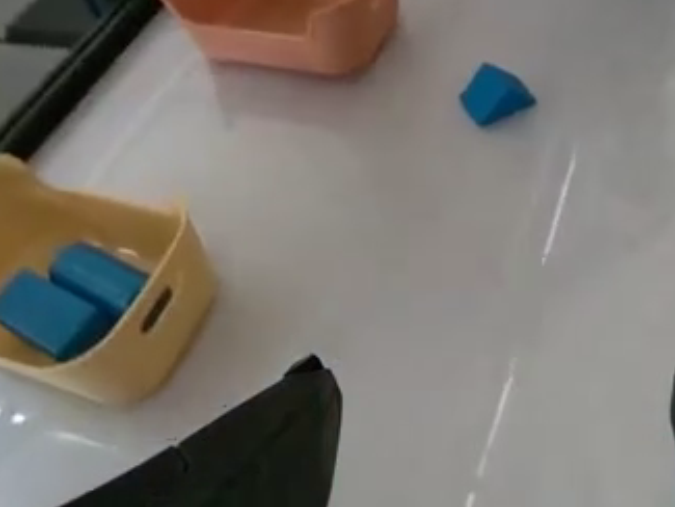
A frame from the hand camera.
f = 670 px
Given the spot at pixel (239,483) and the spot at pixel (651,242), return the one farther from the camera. the spot at pixel (651,242)
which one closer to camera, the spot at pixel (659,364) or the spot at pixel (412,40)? the spot at pixel (659,364)
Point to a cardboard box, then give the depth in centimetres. not in view
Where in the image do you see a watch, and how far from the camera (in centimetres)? no watch in this image
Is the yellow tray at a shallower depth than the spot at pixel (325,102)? yes
